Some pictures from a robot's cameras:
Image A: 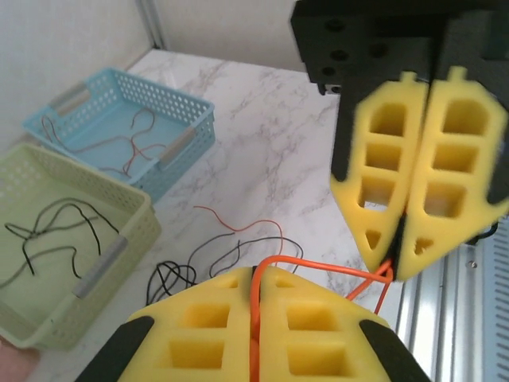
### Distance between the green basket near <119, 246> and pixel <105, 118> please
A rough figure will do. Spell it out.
Thirty-nine centimetres.

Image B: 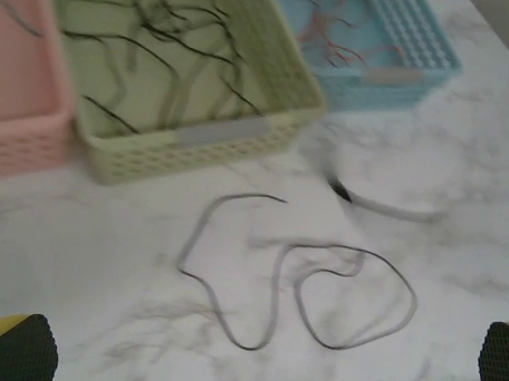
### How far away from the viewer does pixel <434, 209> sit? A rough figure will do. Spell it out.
Forty-nine centimetres.

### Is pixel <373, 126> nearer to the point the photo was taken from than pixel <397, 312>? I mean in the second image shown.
No.

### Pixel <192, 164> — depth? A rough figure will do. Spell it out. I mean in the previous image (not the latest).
Fifty-five centimetres.

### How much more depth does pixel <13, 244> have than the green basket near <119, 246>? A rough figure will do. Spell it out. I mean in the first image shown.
Eleven centimetres.

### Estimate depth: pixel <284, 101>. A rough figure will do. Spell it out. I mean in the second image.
Forty-five centimetres.

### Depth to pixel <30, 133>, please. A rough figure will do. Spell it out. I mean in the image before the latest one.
Fifty-two centimetres.

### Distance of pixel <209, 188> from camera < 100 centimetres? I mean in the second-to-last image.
Yes.

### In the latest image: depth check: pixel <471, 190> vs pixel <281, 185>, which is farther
Pixel <471, 190>.

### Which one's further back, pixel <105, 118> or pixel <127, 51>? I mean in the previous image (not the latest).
Pixel <127, 51>.

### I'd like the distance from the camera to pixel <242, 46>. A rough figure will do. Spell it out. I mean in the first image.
Eighty centimetres.

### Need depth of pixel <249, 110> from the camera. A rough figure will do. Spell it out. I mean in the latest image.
Forty-seven centimetres.

